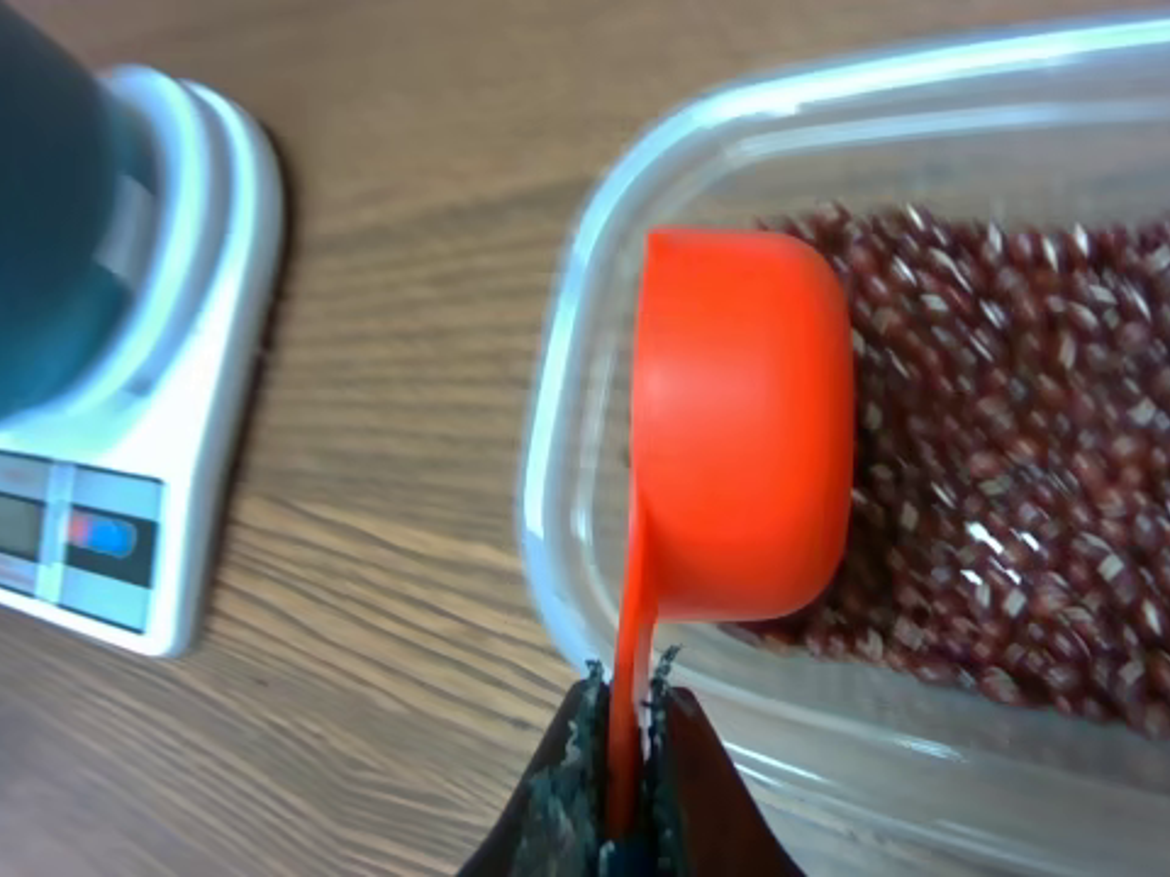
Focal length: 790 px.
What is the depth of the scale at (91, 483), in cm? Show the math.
True span: about 21.3 cm
Opposite edges: (60, 625), (180, 80)
Apparent span = sqrt((180 - 60)^2 + (625 - 80)^2) = 558 px
Distance = focal length * true span / apparent span = 790 * 21.3 / 558 = 30.2 cm
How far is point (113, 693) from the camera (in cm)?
30.1
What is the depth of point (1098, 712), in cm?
13.7
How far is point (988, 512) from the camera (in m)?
0.156
